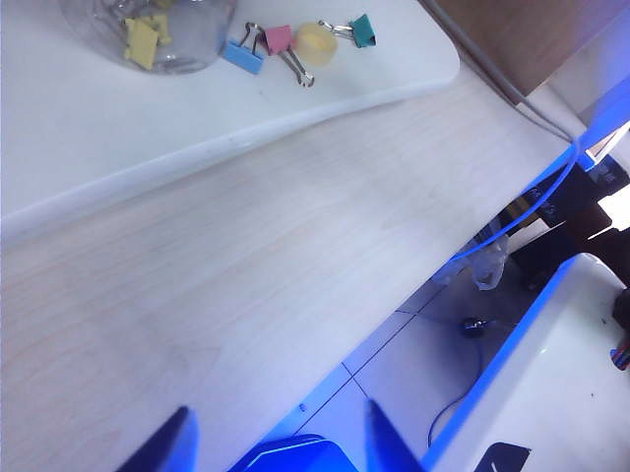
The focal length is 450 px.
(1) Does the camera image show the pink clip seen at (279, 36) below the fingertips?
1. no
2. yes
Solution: 1
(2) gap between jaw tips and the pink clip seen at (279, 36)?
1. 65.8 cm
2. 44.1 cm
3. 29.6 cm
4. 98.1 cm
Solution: 3
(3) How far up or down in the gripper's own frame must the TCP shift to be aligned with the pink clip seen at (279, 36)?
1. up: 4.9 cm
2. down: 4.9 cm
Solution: 1
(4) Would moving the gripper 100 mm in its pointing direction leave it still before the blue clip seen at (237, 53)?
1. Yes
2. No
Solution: 1
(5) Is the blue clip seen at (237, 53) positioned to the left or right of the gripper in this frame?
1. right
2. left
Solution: 2
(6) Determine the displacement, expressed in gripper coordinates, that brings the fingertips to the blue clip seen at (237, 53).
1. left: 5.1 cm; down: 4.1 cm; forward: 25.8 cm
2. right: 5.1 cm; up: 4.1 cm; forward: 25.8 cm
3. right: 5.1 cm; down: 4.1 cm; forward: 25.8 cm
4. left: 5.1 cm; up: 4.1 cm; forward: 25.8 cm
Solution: 4
